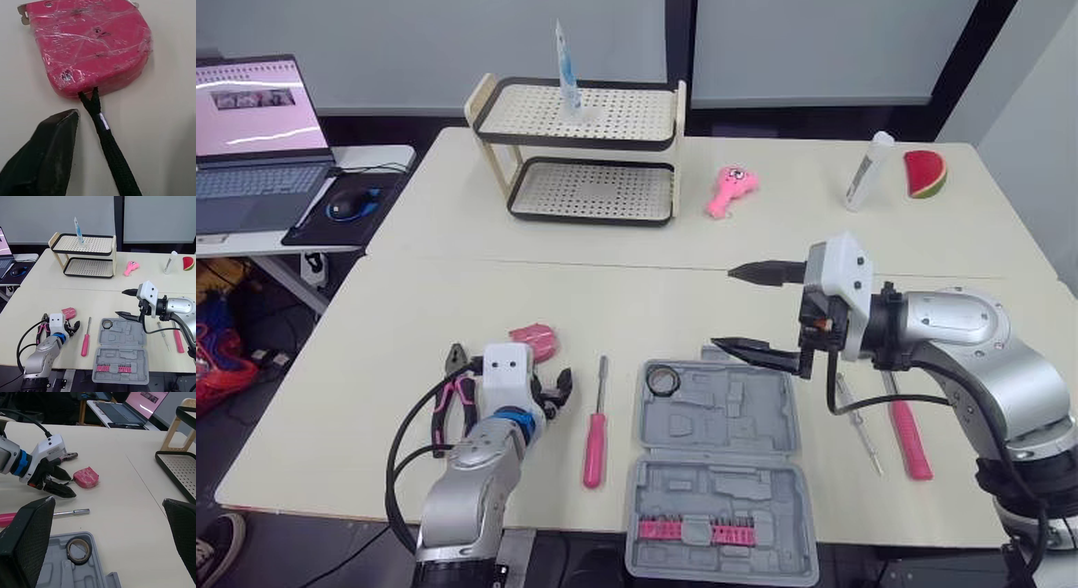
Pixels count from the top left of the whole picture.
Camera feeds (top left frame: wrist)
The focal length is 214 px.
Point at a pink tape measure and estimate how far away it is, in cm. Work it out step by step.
Location: (91, 40)
Edge pixels: (40, 53), (150, 34)
Span in the image = sqrt((150 - 40)^2 + (53 - 34)^2) = 112 px
True span: about 5.5 cm
Depth = focal length * true span / span in the image = 214 * 5.5 / 112 = 10.5 cm
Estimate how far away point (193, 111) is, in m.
0.108
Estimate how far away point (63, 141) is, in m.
0.084
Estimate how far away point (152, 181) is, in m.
0.091
